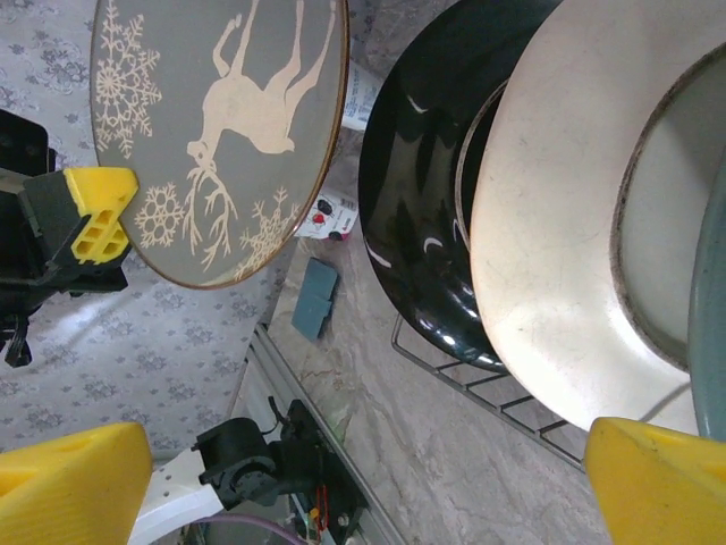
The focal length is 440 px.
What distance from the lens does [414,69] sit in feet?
0.736

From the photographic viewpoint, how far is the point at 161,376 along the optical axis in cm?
75.9

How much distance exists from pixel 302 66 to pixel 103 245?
0.638 ft

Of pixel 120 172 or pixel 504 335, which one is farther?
pixel 120 172

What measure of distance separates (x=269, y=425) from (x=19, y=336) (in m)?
0.447

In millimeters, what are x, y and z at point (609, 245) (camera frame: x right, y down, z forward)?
(87, -10, 156)

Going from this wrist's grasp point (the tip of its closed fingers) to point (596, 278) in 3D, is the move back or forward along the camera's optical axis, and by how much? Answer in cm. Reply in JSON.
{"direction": "forward", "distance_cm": 6.7}

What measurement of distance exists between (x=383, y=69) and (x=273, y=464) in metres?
0.529

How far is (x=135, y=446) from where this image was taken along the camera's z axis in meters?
0.090

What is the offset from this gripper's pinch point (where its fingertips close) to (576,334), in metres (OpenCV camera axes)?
(0.081, -0.012, 0.077)

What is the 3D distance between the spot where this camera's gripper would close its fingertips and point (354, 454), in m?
0.464

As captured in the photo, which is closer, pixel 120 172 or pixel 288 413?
pixel 120 172

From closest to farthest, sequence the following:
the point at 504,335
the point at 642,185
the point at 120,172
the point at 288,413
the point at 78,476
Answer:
the point at 78,476
the point at 642,185
the point at 504,335
the point at 120,172
the point at 288,413

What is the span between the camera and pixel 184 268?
25.1cm

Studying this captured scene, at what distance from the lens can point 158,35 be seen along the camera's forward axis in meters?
0.257

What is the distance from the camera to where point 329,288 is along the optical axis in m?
0.605

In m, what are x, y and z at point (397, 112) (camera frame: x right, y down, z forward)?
(0.017, -0.082, 0.226)

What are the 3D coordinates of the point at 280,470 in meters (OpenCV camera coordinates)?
(-0.098, 0.232, 0.517)

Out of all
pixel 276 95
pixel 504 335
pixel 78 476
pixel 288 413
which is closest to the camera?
pixel 78 476

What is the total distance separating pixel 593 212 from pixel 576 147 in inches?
0.94

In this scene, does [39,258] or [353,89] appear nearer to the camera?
[39,258]

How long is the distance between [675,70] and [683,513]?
0.475ft

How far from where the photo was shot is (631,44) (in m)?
0.153

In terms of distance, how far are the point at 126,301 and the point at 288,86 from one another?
605 mm

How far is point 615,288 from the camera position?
0.160 metres

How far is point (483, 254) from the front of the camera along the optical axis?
16.9 centimetres

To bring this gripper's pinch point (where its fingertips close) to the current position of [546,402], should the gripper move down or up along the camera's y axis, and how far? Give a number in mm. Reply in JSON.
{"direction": "down", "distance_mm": 20}
